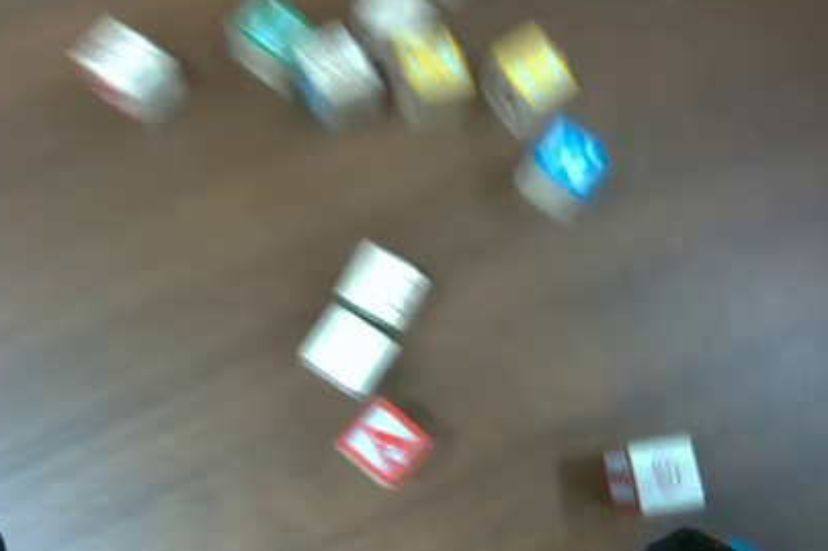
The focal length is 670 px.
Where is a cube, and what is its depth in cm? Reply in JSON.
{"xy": [527, 80], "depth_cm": 33.5}
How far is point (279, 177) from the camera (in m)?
0.35
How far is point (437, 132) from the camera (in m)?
0.36
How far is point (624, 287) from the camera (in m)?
0.34
